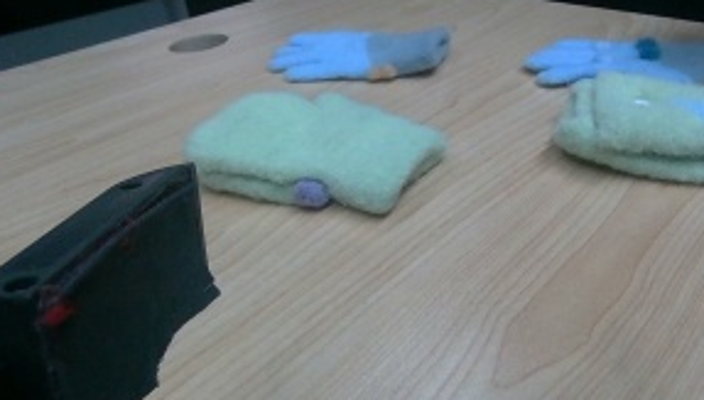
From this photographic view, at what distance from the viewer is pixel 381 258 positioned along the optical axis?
0.666 ft

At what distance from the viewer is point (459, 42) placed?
0.40 metres

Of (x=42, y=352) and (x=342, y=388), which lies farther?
(x=342, y=388)

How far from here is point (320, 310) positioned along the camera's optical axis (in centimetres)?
18.5

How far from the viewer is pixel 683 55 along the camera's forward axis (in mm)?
301

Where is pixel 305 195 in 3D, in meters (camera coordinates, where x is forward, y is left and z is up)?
(0.230, 0.019, 0.002)

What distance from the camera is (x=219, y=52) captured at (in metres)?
0.44

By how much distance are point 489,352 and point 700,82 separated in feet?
0.74

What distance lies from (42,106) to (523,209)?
0.33 m

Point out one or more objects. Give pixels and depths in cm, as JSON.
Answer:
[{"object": "green mitten", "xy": [312, 153], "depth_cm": 24.1}, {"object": "grey cuff", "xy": [410, 50], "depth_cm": 34.5}]

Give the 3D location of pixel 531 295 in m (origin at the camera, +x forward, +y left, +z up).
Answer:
(0.177, -0.061, -0.032)

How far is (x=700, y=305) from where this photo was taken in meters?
0.16

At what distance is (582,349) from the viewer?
0.16 metres

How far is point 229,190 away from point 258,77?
0.15 meters

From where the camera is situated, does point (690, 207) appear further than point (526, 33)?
No

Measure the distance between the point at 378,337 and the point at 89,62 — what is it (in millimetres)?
393

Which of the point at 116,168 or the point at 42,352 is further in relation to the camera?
the point at 116,168

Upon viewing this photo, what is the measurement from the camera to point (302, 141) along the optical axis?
252 millimetres
